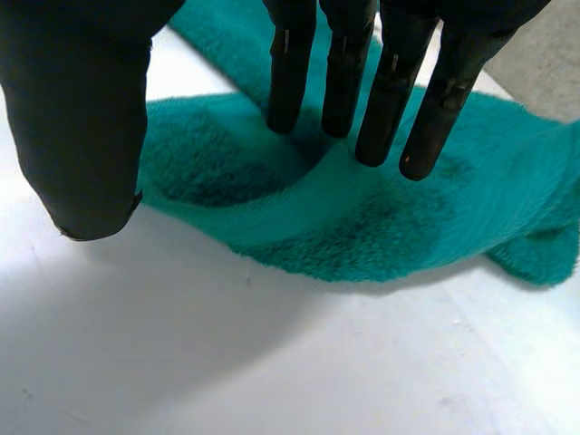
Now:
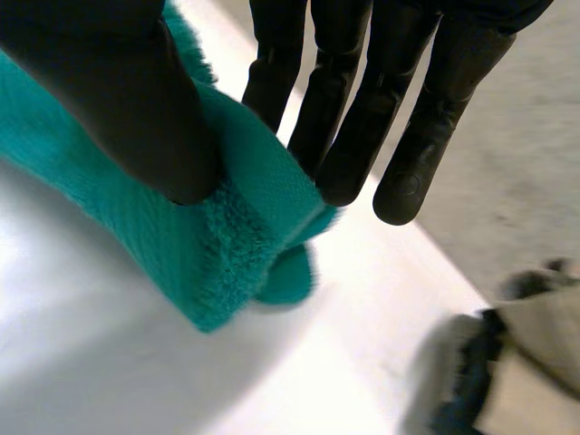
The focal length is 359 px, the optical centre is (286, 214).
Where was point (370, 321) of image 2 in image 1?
out of view
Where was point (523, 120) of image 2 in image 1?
out of view
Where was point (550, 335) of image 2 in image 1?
out of view
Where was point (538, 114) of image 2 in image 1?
out of view
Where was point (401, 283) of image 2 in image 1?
out of view
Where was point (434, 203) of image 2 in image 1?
out of view
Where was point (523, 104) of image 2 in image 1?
out of view
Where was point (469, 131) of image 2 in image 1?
out of view
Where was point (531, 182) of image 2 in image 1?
out of view
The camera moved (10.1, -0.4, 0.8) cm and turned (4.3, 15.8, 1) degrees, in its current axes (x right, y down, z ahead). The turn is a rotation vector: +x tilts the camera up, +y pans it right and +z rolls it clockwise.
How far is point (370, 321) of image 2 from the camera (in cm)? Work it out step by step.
Same point in image 1: out of view, so can't triangulate
Estimated depth ≈ 31.7 cm
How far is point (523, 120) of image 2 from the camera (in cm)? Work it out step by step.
Same point in image 1: out of view, so can't triangulate
Estimated depth ≈ 53.4 cm
